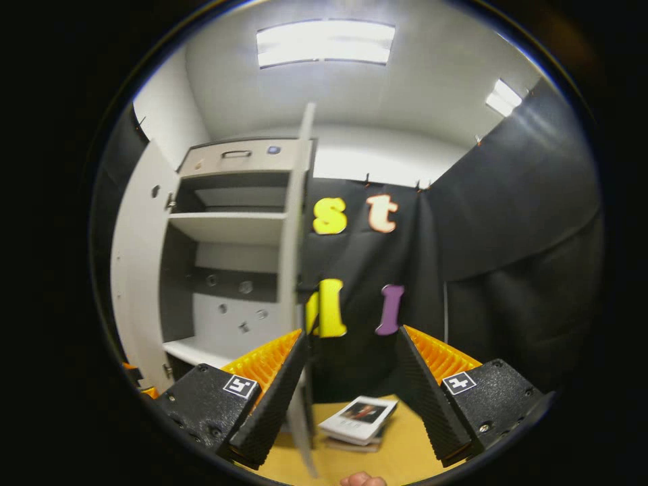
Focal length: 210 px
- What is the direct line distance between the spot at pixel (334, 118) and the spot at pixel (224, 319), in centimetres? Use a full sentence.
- The real-world distance between the spot at pixel (334, 118) and the spot at pixel (224, 319) is approximately 152 cm.
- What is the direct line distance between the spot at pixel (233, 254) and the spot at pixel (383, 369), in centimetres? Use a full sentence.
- The real-world distance between the spot at pixel (233, 254) and the spot at pixel (383, 369) is approximately 90 cm.
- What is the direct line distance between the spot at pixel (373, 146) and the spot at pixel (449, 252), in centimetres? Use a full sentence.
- The real-world distance between the spot at pixel (373, 146) and the spot at pixel (449, 252) is approximately 92 cm.
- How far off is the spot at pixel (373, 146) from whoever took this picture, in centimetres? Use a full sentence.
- Relative to the camera, the spot at pixel (373, 146) sits at a depth of 121 cm.
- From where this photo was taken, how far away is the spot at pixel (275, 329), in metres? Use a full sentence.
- The camera is separated from the spot at pixel (275, 329) by 0.68 m.
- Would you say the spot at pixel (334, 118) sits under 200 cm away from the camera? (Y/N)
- Y
